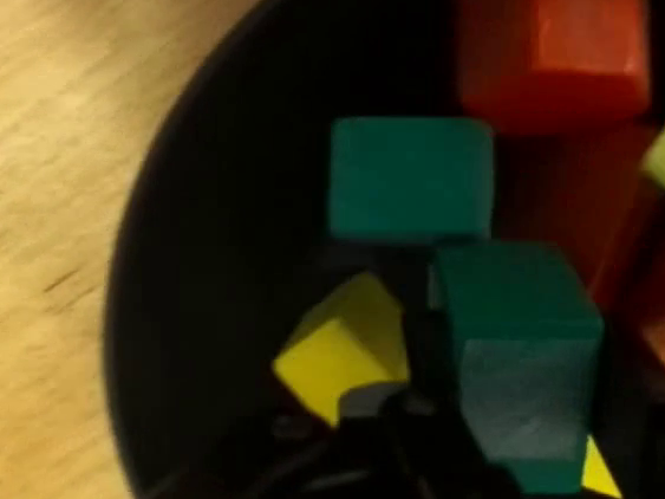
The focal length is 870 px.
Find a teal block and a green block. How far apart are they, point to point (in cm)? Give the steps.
Teal block: pixel (523, 315), depth ≈ 14.8 cm
Green block: pixel (412, 164), depth ≈ 17.3 cm
Difference in the image plane ≈ 3.4 cm
Depth difference = 17.3 - 14.8 = 2.5 cm
Straight-line distance = √(difference in the image plane² + depth difference²) = √(3.4² + 2.5²) = 4.2 cm
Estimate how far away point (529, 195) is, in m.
0.19
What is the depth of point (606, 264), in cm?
17.8
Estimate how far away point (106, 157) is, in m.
0.21
